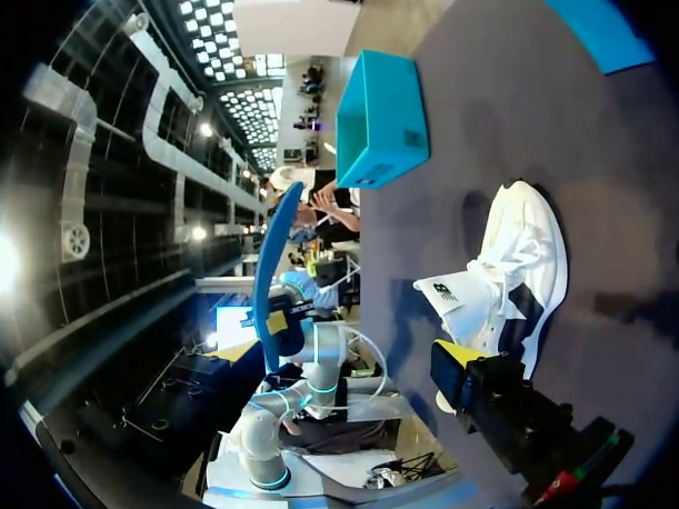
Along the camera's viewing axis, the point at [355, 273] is 3.25 meters out.
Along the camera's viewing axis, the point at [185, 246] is 5.79 meters out.
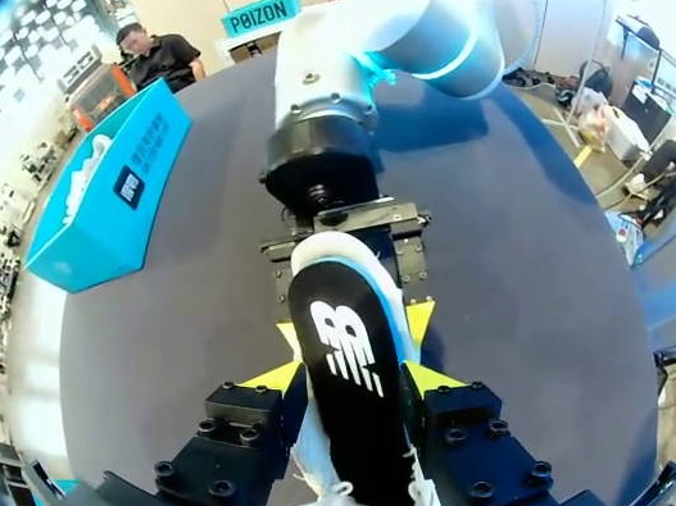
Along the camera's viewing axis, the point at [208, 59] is 1.52 meters out.
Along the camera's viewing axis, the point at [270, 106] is 0.44 meters out.
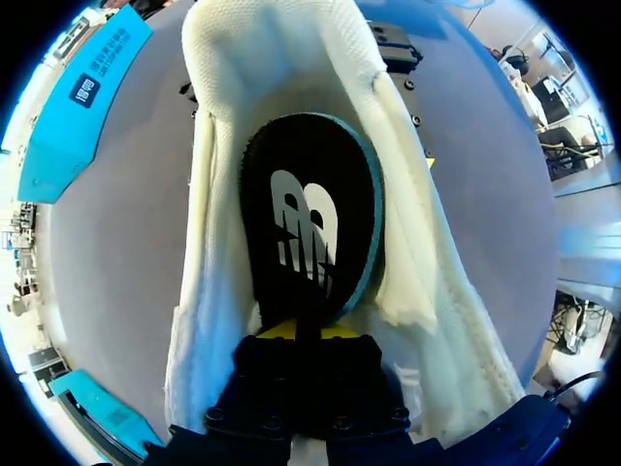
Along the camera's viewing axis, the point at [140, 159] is 0.15 meters out.
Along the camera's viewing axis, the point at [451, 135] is 0.13 meters out.
